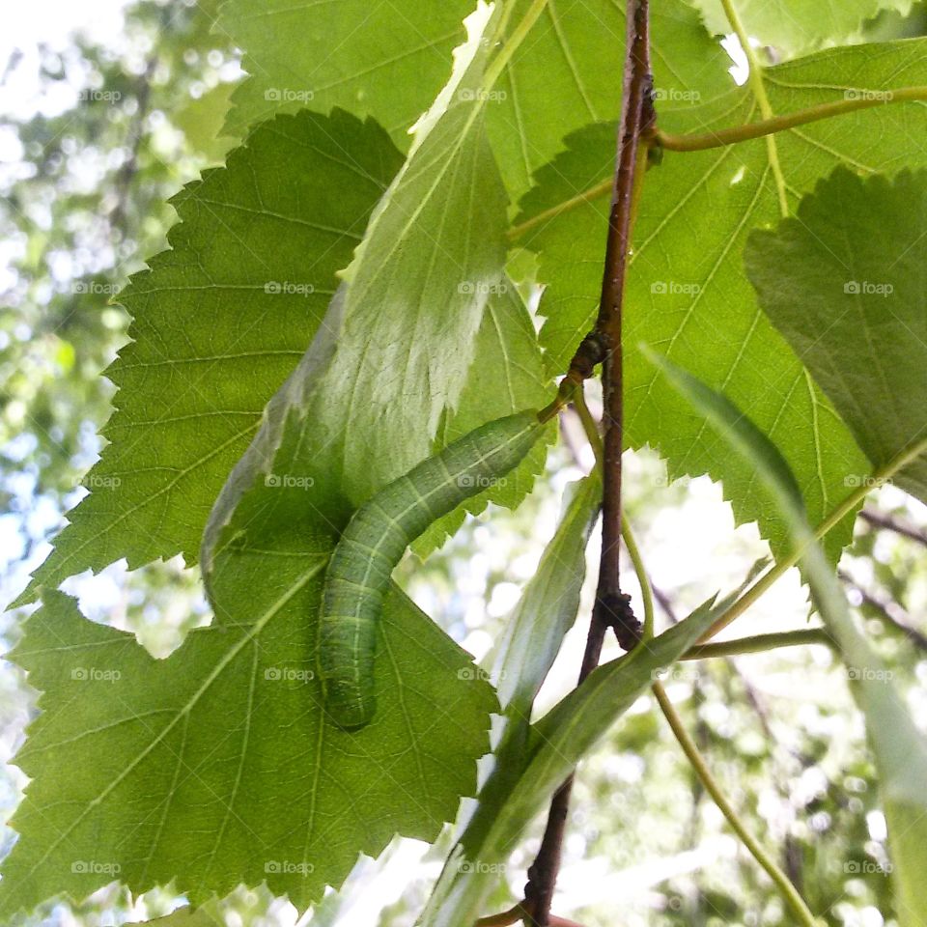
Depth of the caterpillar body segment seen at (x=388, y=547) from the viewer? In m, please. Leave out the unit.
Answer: 0.130
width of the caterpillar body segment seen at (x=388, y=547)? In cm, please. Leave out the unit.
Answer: 0.5
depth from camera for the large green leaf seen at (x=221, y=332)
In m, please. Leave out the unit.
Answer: 0.145
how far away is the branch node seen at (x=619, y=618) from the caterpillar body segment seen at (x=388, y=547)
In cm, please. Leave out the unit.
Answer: 2.0
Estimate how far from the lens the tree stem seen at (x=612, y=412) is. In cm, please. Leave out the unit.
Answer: 13.0
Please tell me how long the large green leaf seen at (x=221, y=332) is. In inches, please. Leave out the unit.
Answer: 2.1
